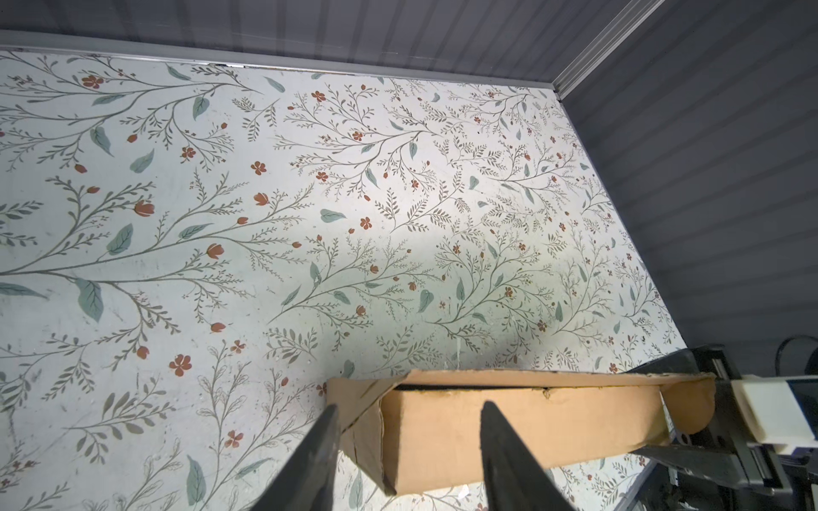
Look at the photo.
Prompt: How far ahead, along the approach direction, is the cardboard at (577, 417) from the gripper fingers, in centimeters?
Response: 7.5 cm

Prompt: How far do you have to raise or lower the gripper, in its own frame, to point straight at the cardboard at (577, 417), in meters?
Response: Down by 0.105 m

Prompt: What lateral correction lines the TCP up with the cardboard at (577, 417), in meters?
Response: Right by 0.125 m

